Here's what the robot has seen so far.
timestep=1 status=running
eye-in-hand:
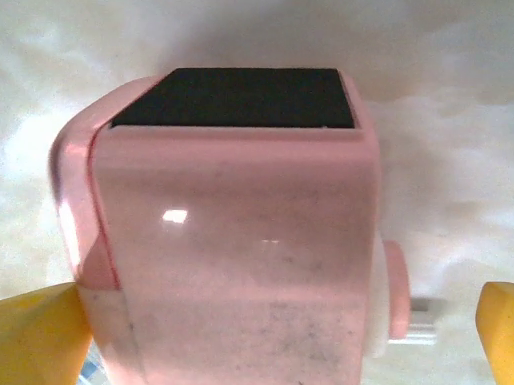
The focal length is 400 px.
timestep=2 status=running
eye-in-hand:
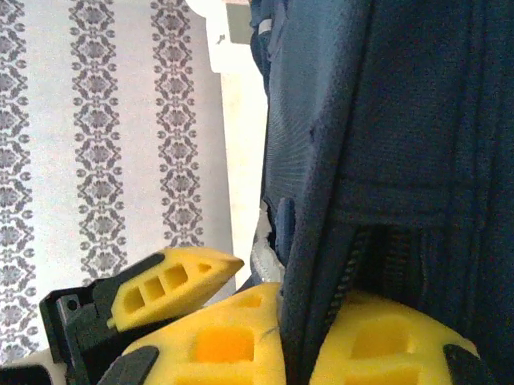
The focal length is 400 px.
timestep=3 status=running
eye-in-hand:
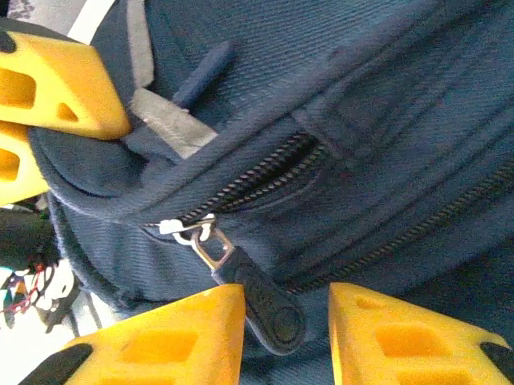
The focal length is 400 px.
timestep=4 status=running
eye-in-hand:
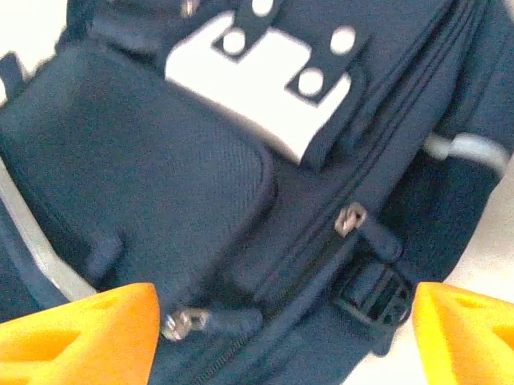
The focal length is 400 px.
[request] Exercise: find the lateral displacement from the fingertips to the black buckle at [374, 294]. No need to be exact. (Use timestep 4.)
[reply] Right by 46 mm.
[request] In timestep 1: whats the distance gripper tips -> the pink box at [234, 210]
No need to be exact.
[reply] 38 mm.
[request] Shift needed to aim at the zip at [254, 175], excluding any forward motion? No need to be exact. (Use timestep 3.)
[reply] Left by 7 mm / up by 30 mm.
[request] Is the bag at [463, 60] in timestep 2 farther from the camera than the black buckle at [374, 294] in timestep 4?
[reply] No.
